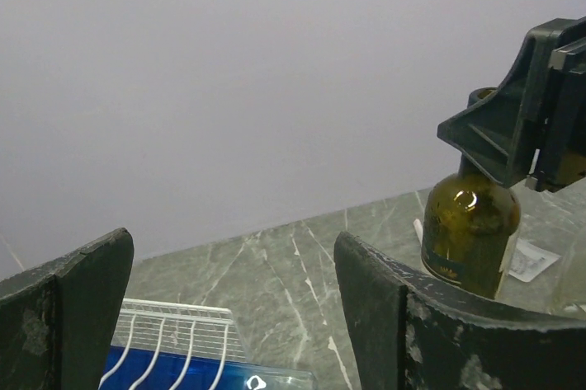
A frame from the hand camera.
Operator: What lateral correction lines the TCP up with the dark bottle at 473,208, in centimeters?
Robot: Right: 18.3 centimeters
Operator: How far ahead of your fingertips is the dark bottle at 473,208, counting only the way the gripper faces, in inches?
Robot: 3.5 inches
